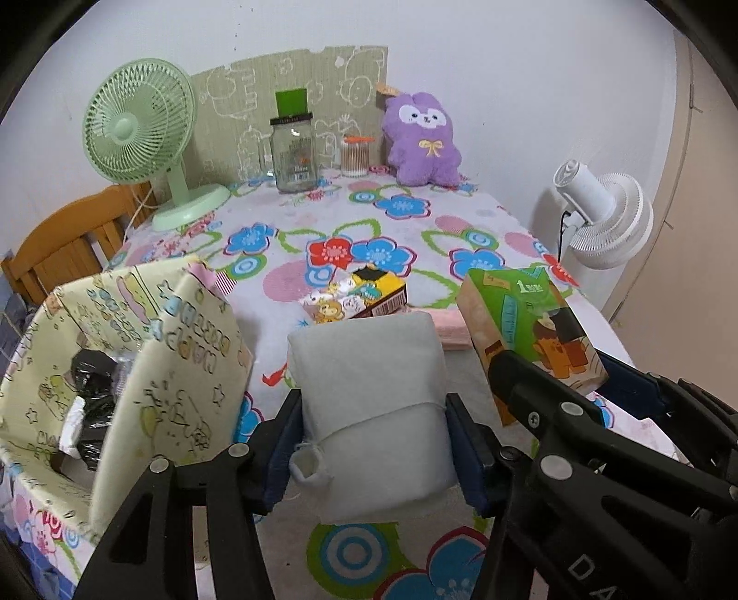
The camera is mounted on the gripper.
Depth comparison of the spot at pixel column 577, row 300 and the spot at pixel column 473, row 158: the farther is the spot at pixel column 473, row 158.
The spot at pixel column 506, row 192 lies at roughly 629 mm from the camera.
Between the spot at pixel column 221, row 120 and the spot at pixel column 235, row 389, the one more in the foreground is the spot at pixel column 235, row 389.
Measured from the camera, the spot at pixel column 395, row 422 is 90 mm away.
